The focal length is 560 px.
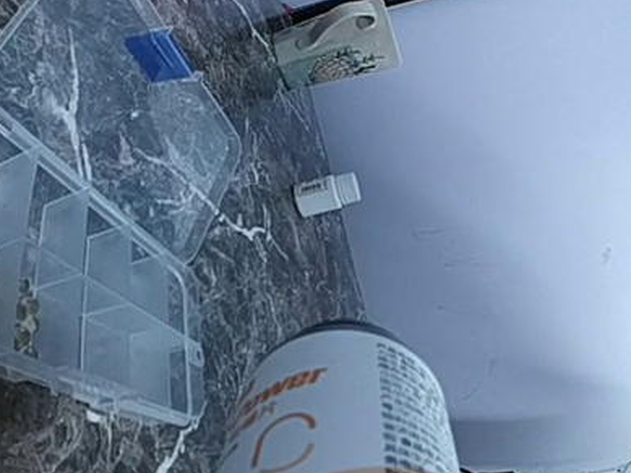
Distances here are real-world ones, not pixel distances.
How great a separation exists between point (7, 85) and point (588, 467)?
93.7 centimetres

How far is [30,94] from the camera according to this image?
0.17 metres

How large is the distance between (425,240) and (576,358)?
1.014ft

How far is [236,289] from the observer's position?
0.33m

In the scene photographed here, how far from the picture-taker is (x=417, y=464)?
0.08 metres

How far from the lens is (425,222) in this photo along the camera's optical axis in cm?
85.8

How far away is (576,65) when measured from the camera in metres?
0.82

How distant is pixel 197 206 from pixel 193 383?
0.391 feet

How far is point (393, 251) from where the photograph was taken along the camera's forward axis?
0.87 meters

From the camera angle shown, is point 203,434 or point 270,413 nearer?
point 270,413

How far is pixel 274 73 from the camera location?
59.8 cm

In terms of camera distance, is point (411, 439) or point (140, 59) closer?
point (411, 439)

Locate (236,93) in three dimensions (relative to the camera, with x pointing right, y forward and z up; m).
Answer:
(-0.063, 0.430, 0.114)

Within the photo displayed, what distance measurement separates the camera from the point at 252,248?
378mm

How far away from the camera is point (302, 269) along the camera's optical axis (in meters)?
0.50

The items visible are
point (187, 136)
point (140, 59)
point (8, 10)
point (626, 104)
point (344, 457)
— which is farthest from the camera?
point (626, 104)

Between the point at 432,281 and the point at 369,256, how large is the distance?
0.11 metres

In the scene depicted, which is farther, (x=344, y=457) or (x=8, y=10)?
(x=8, y=10)

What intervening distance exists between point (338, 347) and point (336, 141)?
793 mm

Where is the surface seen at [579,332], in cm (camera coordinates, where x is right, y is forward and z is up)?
(41.7, 80.0, -14.6)

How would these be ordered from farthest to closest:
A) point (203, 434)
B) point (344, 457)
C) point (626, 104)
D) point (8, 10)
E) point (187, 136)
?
point (626, 104), point (187, 136), point (203, 434), point (8, 10), point (344, 457)

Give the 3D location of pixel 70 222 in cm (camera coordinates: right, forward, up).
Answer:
(-7.8, 16.5, 0.5)

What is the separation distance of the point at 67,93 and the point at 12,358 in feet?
0.40
